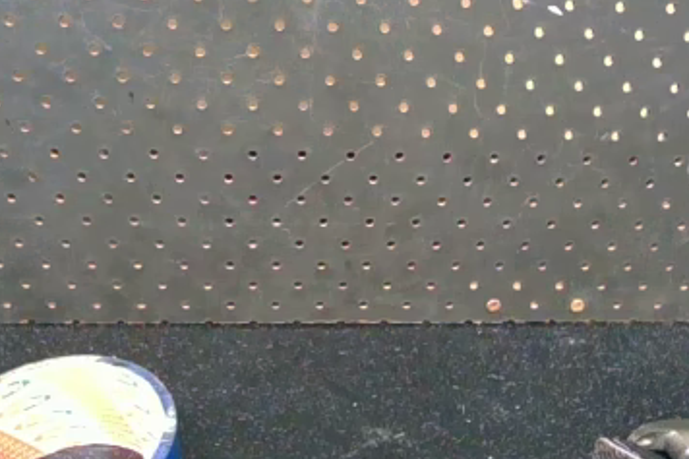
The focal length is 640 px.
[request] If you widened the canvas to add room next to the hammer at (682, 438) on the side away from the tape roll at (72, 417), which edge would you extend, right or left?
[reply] right
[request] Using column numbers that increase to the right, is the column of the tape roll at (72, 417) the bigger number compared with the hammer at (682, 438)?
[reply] no
